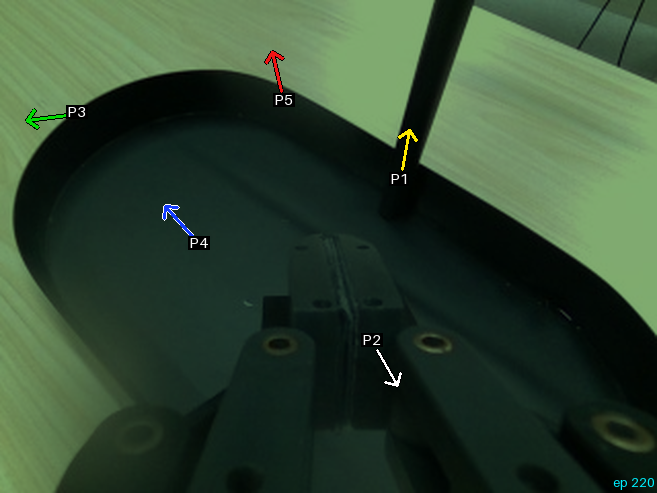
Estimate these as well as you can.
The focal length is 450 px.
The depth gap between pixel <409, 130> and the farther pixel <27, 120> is 7 cm.
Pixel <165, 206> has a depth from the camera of 22 cm.
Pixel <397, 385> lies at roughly 8 cm from the camera.
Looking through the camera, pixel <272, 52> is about 31 cm away.
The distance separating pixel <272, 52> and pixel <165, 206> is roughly 15 cm.
